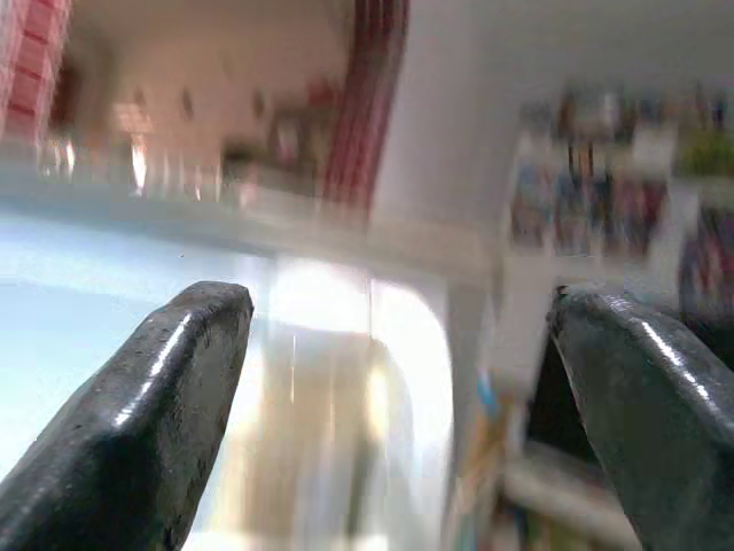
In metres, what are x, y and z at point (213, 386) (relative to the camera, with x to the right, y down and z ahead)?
(-0.025, 0.019, 0.076)

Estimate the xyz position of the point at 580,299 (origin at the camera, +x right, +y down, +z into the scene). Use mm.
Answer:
(40, 5, 87)

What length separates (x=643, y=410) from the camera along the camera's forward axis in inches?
2.79

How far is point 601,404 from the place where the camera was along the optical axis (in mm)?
81

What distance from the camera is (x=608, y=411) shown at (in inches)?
3.12

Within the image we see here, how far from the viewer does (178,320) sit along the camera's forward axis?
0.237ft

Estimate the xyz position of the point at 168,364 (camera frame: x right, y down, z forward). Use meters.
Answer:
(-0.027, 0.013, 0.065)

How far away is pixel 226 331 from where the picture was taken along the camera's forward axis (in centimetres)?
8.3

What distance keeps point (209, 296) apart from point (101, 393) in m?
0.025

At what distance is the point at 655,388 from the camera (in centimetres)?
6.8

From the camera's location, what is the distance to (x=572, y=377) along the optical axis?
0.303 feet

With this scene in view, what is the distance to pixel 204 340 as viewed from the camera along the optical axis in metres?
0.073

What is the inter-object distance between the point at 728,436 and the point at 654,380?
0.011 metres

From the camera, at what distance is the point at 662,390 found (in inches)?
2.63
